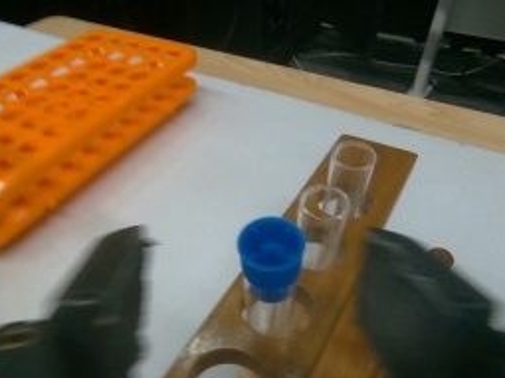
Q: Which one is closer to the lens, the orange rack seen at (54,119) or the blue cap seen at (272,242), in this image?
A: the blue cap
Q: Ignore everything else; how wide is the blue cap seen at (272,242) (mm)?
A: 14 mm
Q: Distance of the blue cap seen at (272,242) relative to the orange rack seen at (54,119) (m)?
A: 0.243 m
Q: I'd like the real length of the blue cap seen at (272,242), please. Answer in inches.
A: 0.8 in
